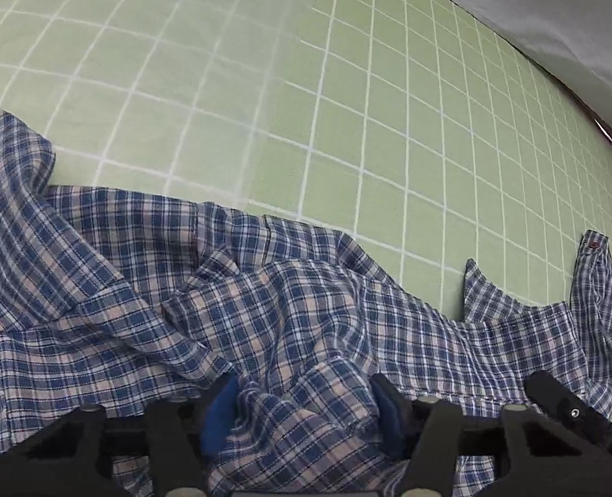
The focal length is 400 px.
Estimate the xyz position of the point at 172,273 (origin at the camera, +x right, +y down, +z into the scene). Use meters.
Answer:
(-0.064, 0.011, 0.186)

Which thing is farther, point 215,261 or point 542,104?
point 542,104

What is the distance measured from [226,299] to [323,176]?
0.10 meters

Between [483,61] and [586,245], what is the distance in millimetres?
236

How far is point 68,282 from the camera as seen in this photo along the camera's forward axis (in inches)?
5.86

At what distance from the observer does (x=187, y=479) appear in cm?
6.2

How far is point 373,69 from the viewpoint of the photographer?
0.29 metres

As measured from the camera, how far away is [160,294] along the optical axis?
0.18 meters

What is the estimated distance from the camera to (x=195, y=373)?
0.526 ft

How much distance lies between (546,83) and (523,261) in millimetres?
343

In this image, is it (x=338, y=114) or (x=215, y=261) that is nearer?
(x=215, y=261)

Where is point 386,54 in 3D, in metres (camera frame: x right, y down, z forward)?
(0.068, -0.166, 0.309)

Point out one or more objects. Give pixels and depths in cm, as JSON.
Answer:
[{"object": "blue plaid shirt", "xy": [36, 285], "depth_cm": 14.7}, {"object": "green grid mat", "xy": [411, 86], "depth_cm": 31.1}]

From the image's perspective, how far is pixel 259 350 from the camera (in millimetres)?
186

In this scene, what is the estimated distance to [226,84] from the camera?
0.23 m

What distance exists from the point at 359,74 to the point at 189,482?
0.29 m

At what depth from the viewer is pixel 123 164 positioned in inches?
7.49

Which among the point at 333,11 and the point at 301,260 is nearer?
the point at 301,260
